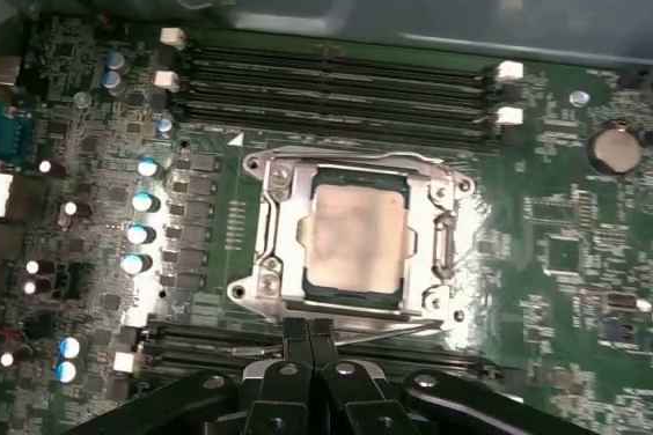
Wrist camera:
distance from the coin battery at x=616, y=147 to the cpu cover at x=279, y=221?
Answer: 153 millimeters
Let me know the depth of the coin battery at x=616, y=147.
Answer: 201 millimeters
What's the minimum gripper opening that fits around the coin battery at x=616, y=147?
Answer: 23 millimeters
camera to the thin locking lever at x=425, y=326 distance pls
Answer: 191 millimeters
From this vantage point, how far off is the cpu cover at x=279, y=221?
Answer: 196 millimeters
